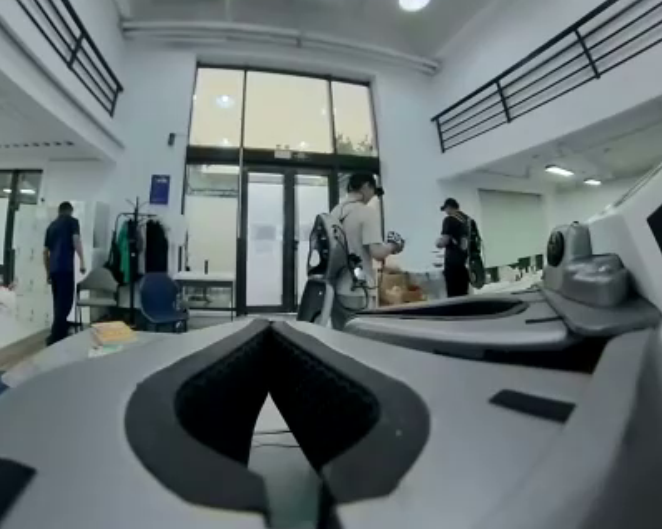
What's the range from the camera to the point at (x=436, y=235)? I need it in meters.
~4.850 m
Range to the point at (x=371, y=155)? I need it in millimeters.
~4550 mm
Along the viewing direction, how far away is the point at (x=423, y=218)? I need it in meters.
~4.732 m
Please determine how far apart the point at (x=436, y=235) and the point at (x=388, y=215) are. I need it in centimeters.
~112.4 cm
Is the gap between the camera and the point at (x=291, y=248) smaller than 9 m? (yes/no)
yes
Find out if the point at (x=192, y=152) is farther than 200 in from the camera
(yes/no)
no
